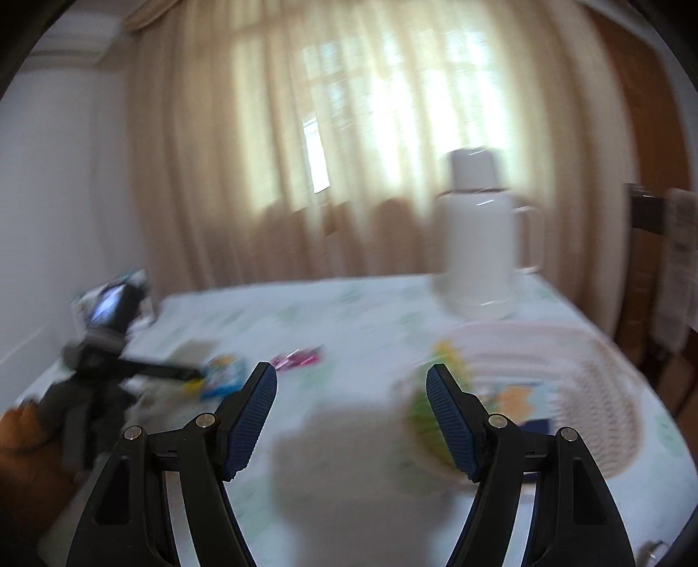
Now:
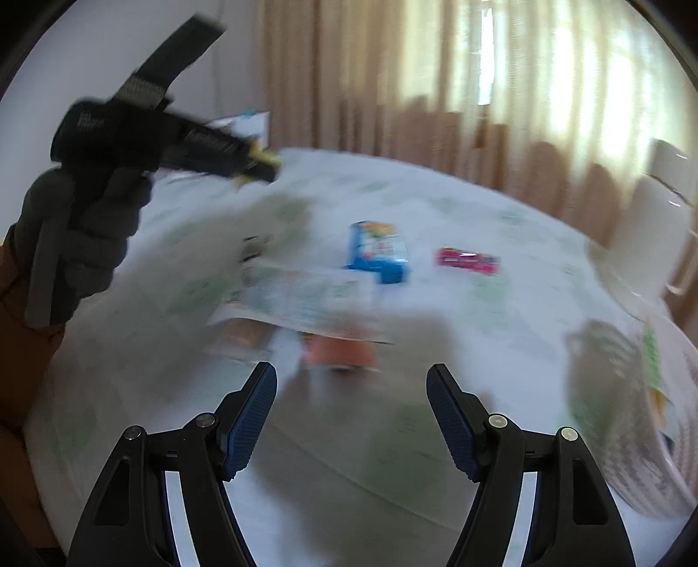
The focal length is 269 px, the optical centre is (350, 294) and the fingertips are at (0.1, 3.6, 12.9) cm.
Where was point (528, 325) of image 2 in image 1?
[351, 393]
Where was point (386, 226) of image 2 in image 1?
[230, 355]
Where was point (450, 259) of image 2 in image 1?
[280, 365]
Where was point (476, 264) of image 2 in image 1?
[301, 361]
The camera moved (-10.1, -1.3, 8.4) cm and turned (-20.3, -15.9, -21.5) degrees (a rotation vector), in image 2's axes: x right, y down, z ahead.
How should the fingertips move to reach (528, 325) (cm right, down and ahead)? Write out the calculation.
Same point in image 1: (351, 393)
Lens distortion: too large to triangulate
Depth ≈ 20.1 cm
Right of the camera ≈ 15.9 cm
Down from the camera ≈ 2.7 cm
From the fingertips = (right, down, depth) - fingertips = (15.9, 2.7, 20.1) - (0.1, 3.6, 12.9) = (15.8, -0.9, 7.2) cm
Is that point where the fingertips would close? no
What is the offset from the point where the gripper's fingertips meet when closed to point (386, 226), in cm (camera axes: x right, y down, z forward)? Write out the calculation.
Same point in image 1: (230, 355)
Lens distortion: too large to triangulate
Depth ≈ 27.7 cm
Right of the camera ≈ 3.8 cm
Down from the camera ≈ -7.3 cm
From the fingertips = (right, down, depth) - fingertips = (3.8, -7.3, 27.7) - (0.1, 3.6, 12.9) = (3.7, -10.9, 14.8) cm
Is that point where the fingertips would close? no
